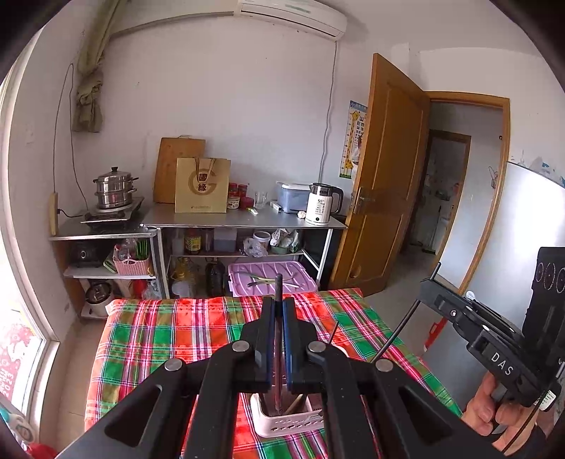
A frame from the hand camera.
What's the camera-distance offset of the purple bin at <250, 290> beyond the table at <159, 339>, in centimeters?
85 cm
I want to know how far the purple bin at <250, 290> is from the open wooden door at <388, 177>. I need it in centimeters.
121 cm
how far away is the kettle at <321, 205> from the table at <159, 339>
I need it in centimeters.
107 cm
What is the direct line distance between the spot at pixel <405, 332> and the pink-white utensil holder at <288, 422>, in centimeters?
173 cm
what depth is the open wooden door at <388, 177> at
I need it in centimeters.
135 cm
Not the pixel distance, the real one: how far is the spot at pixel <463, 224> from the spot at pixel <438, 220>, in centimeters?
136 cm
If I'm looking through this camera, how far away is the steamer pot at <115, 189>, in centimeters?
91 cm
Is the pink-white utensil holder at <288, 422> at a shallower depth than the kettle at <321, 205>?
Yes
